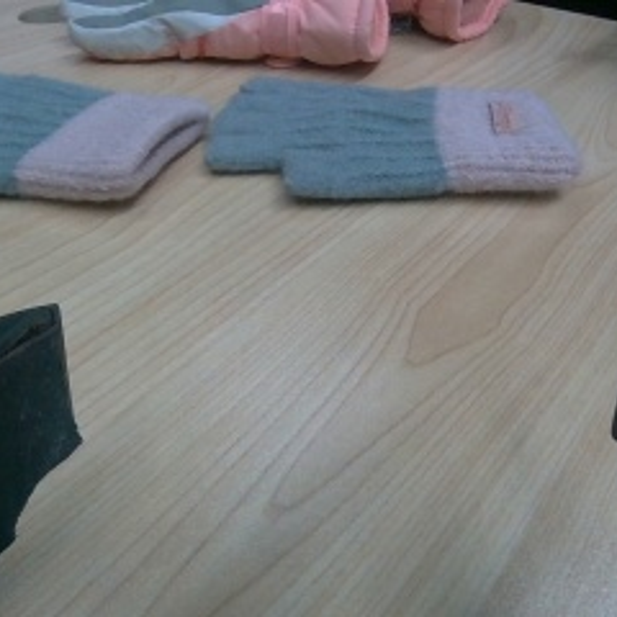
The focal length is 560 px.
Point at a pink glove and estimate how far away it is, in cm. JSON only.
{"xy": [330, 32], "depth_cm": 29.8}
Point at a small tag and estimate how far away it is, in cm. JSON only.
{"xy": [505, 111], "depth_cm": 25.3}
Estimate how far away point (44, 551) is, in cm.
12.4
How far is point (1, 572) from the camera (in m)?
0.121
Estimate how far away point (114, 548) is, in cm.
12.5
